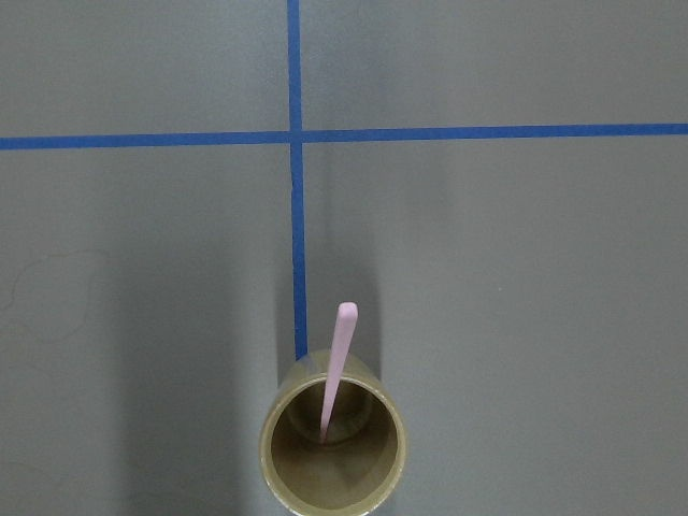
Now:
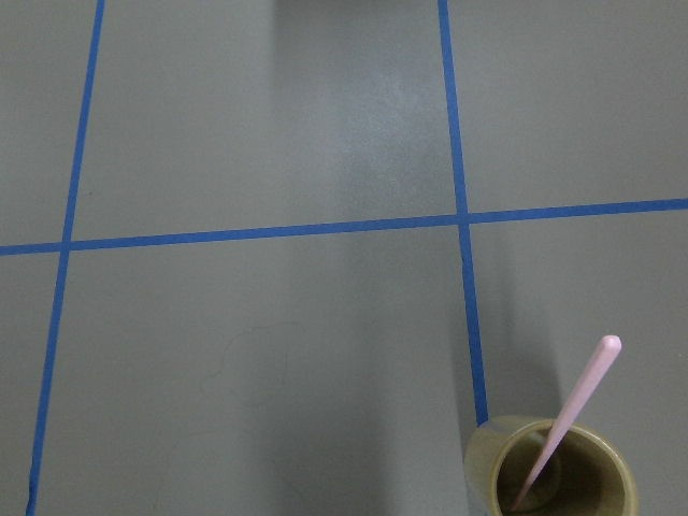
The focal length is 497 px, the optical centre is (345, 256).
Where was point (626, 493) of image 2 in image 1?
[398, 442]
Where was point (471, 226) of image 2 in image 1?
[304, 145]
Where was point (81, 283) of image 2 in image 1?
out of view
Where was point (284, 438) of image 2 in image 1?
[86, 376]
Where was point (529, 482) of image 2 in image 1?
[323, 423]
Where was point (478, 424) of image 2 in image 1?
[297, 357]
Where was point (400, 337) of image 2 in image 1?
[219, 267]
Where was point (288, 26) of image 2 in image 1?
out of view
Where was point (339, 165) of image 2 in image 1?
[155, 63]
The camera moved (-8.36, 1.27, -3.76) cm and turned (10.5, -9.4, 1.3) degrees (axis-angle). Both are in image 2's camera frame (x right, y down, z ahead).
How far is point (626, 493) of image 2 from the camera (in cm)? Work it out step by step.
Match in image 1: (398, 442)
Lens distortion: small
Corrected for the turn = (398, 442) rotated by (-10.5, 9.4, -1.3) degrees = (498, 561)
Disparity in x = 498 - 626 = -128 px
Pixels from centre = 498 - 345 = 153 px
Depth = (focal length * move right - pixels from centre * move ahead) / disparity = (497 * (-8.36) - 153 * (-3.76)) / (-128) = (-4154.92 - (-575.28)) / (-128) = -3579.64 / (-128) = 28.0 cm
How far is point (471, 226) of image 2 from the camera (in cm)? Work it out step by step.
Match in image 1: (304, 145)
Lens distortion: small
Corrected for the turn = (304, 145) rotated by (-10.5, 9.4, -1.3) degrees = (385, 238)
Disparity in x = 385 - 471 = -86 px
Pixels from centre = 385 - 345 = 40 px
Depth = (focal length * move right - pixels from centre * move ahead) / disparity = (497 * (-8.36) - 40 * (-3.76)) / (-86) = (-4154.92 - (-150.4)) / (-86) = -4004.52 / (-86) = 46.6 cm
